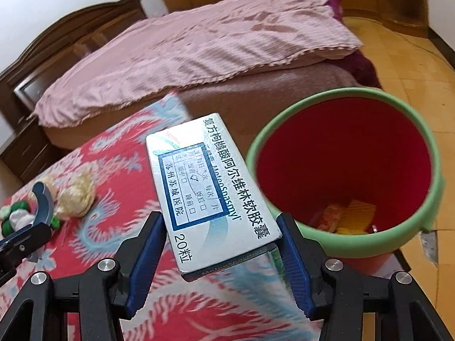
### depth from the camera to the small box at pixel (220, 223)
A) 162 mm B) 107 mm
B

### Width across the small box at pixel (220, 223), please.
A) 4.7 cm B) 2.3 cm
A

